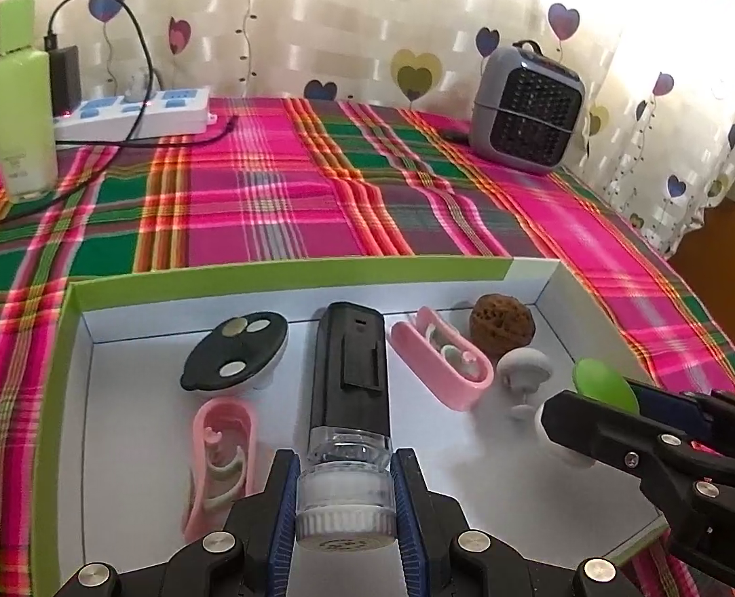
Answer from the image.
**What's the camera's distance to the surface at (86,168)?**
10.3in.

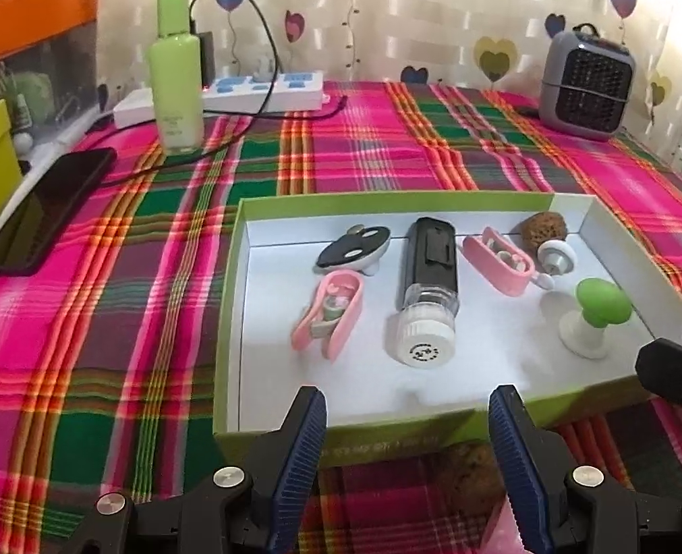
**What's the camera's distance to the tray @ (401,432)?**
5.4in.

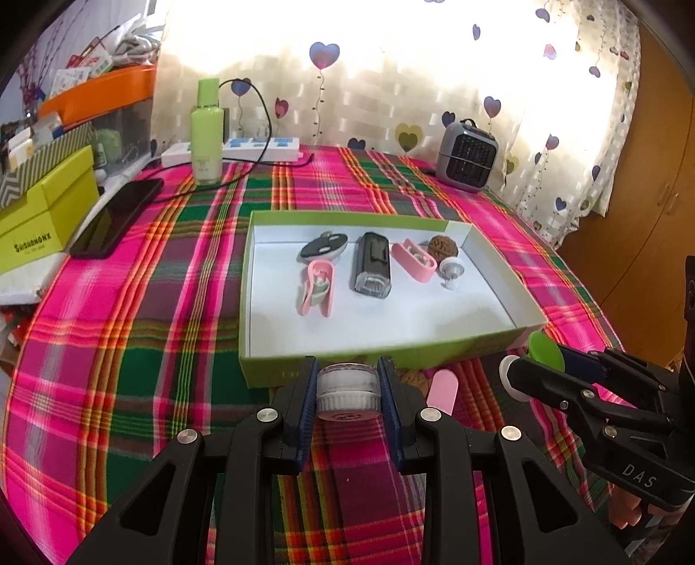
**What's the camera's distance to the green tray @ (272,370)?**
5.3in.

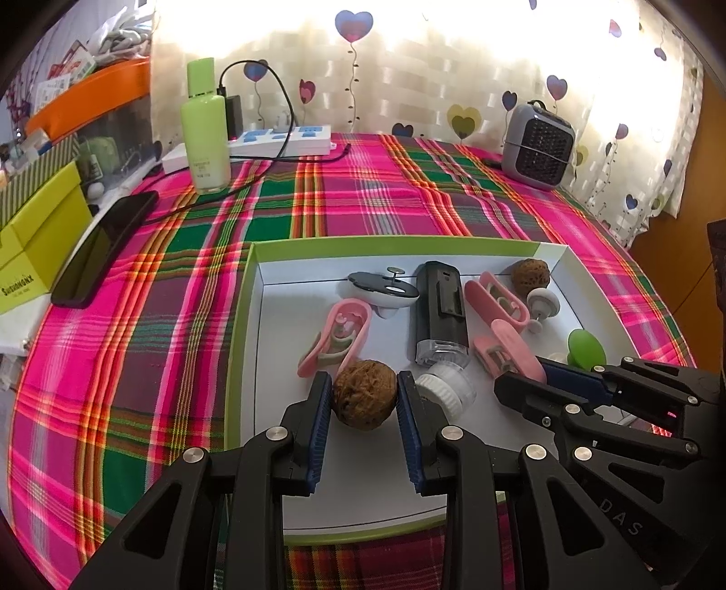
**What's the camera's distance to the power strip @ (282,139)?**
12.2in.

